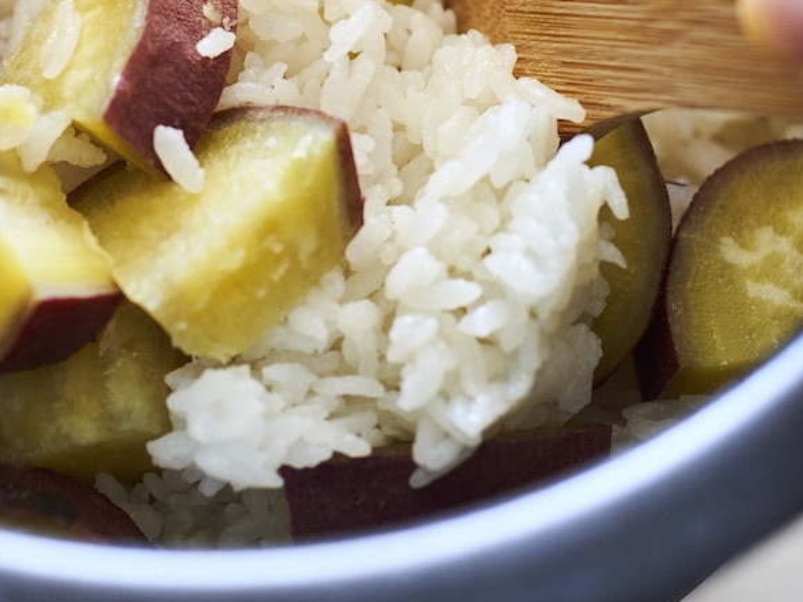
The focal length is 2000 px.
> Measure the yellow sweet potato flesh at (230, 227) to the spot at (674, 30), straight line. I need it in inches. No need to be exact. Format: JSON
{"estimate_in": 2}
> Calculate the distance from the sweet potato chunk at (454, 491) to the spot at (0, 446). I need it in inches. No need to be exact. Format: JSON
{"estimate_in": 2}
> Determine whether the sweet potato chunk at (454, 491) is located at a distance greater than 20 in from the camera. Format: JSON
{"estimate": false}
